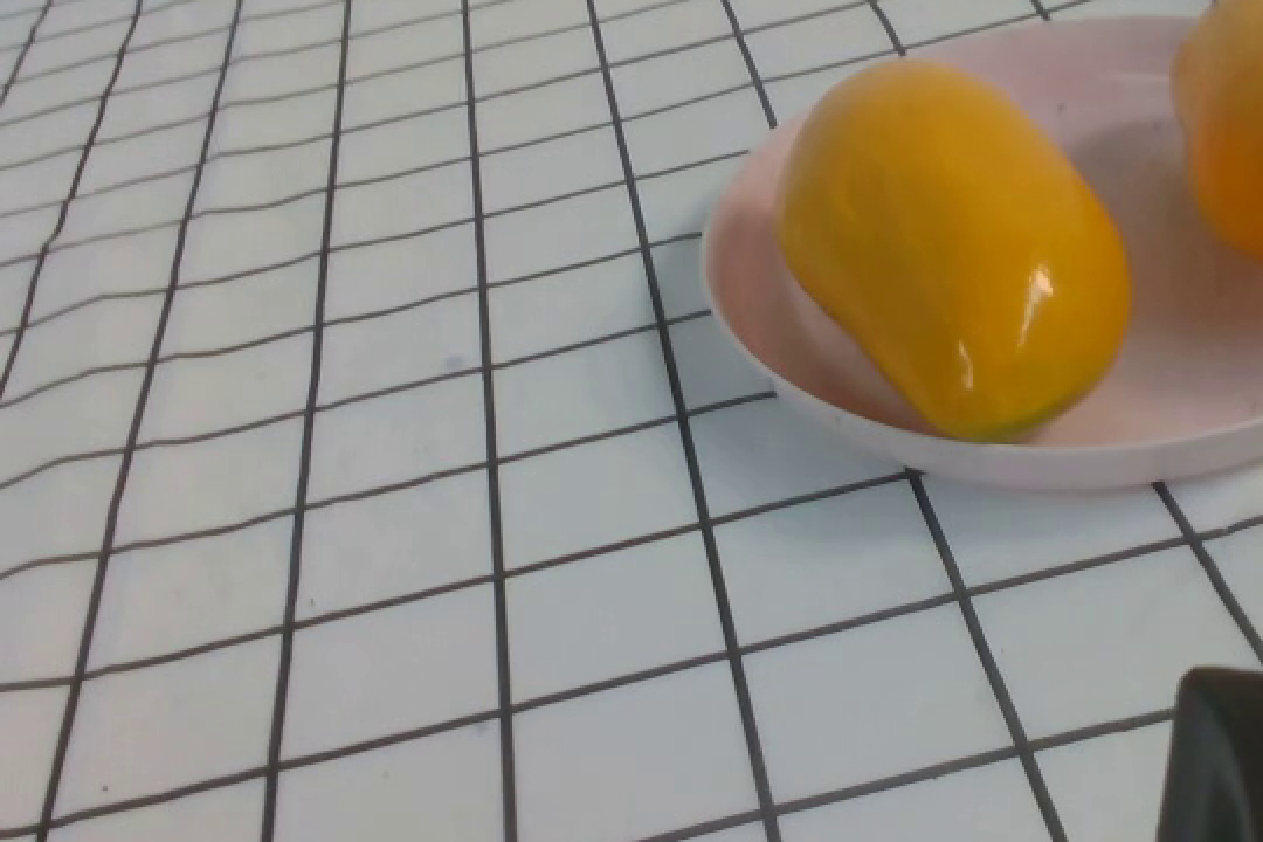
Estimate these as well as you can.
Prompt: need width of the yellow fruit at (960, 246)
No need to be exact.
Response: 0.06 metres

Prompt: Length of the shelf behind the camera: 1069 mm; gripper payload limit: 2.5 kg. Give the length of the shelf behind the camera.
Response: The shelf behind the camera is 1069 mm long.

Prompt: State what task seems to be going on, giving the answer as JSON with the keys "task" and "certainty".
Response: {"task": "possibly picking up fruit from the pink dish or placing fruit on it", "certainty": "low"}

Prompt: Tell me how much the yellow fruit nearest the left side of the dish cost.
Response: I can't tell the fruit's price from the photo.

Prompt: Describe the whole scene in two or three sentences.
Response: A pale pink dish holding a shiny yellow-orange, mango-like fruit sits on a white surface with a grid of dark lines. A second yellow-orange item is partly visible at the right edge, cut off by the frame. Part of a dark object, possibly a gripper finger, shows in the lower right corner.

